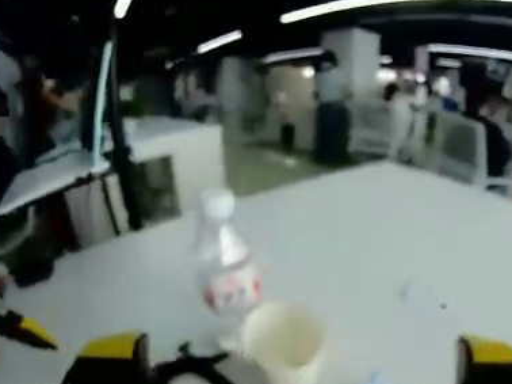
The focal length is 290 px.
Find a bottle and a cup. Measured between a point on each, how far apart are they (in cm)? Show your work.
Bottle: pixel (228, 276), depth ≈ 24.3 cm
Cup: pixel (279, 334), depth ≈ 24.8 cm
Gap in the image plane ≈ 7.2 cm
Depth gap = 24.8 − 24.3 = 0.5 cm
Straight-line distance = √(gap in the image plane² + depth gap²) = √(7.2² + 0.5²) = 7.2 cm
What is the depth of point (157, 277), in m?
0.41
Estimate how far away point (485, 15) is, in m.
3.16
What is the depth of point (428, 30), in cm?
408.0
